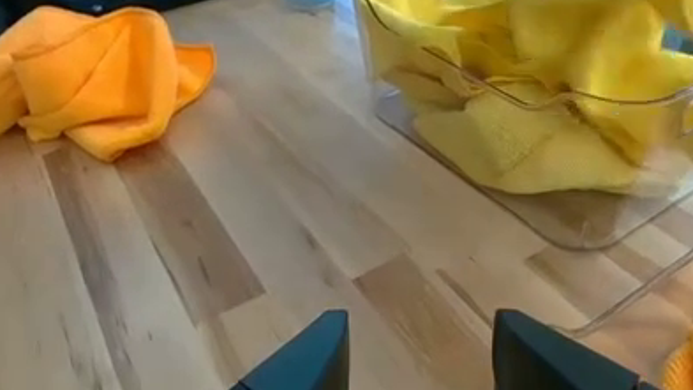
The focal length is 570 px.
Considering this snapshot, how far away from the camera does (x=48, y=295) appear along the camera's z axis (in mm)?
341

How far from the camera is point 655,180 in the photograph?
36.1cm

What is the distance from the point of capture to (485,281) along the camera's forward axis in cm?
32.1

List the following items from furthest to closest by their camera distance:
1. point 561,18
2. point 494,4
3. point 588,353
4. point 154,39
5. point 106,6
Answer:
point 106,6
point 154,39
point 494,4
point 561,18
point 588,353

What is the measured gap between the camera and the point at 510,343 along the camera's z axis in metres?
0.092

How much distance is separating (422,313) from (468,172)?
122mm

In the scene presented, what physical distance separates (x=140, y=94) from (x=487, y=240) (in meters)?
0.299

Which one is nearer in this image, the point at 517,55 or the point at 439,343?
the point at 439,343

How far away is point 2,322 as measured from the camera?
0.328 metres

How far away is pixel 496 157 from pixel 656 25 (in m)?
0.115

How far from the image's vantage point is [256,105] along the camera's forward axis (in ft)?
1.625

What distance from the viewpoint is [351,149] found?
0.433m

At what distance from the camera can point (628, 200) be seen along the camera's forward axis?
36.4cm

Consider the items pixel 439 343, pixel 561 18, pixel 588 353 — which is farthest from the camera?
pixel 561 18

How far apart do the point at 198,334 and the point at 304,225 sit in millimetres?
99

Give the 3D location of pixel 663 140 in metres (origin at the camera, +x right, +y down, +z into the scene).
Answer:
(0.171, -0.029, 0.302)

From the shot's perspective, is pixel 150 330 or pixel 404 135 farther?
pixel 404 135

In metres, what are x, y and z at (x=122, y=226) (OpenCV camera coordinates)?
(-0.147, 0.022, 0.385)

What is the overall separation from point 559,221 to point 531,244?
0.029 m

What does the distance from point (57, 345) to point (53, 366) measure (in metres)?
0.014

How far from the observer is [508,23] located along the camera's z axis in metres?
0.362

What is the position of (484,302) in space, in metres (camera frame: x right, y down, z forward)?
(0.076, 0.059, 0.309)

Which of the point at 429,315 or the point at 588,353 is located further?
the point at 429,315
